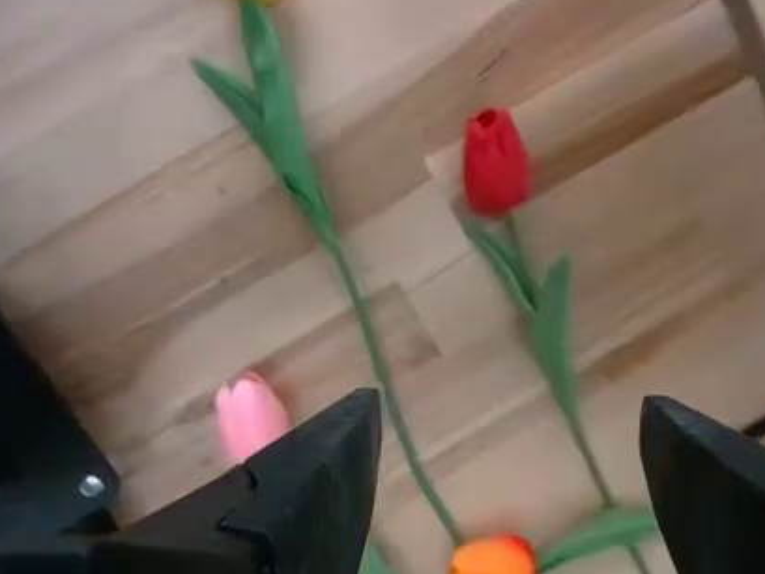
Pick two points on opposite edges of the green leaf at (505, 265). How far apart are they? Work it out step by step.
True size ≈ 5.2 cm
Endpoints: (477, 223), (534, 308)
Apparent size = √((534 - 477)² + (308 - 223)²) = 102 px
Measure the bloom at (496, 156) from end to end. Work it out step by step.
True size ≈ 4.9 cm
Endpoints: (496, 109), (496, 217)
Apparent size = 217 - 109 = 108 px
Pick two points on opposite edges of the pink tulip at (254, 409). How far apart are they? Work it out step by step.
True size ≈ 2.9 cm
Endpoints: (219, 433), (275, 397)
Apparent size = √((275 - 219)² + (433 - 397)²) = 67 px
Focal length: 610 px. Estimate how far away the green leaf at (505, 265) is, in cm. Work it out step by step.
Distance from the camera = focal length × true size / apparent size = 610 × 5.2 / 102 = 31.1 cm
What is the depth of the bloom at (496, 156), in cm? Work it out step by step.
Distance from the camera = focal length × true size / apparent size = 610 × 4.9 / 108 = 27.7 cm
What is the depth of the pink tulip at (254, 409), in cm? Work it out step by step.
Distance from the camera = focal length × true size / apparent size = 610 × 2.9 / 67 = 26.4 cm
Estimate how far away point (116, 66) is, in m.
0.271
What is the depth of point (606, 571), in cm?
33.6
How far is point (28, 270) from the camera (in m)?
0.277
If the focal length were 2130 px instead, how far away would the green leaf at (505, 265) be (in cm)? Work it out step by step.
Distance from the camera = focal length × true size / apparent size = 2130 × 5.2 / 102 = 108.6 cm
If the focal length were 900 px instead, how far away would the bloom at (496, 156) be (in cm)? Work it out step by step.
Distance from the camera = focal length × true size / apparent size = 900 × 4.9 / 108 = 40.8 cm
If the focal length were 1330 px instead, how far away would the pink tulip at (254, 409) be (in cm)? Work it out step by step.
Distance from the camera = focal length × true size / apparent size = 1330 × 2.9 / 67 = 57.6 cm
